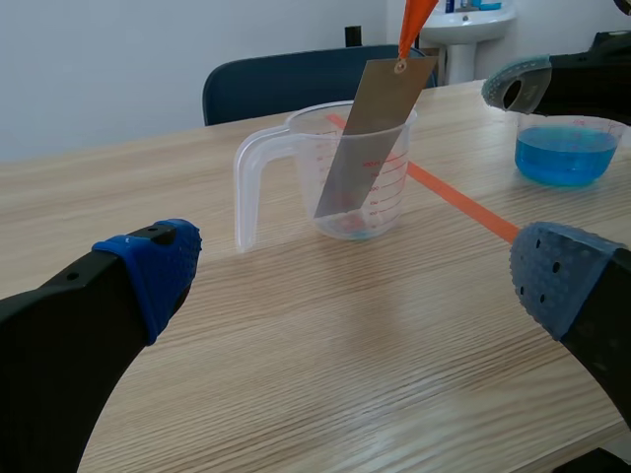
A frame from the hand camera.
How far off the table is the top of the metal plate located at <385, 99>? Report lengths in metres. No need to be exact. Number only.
0.13
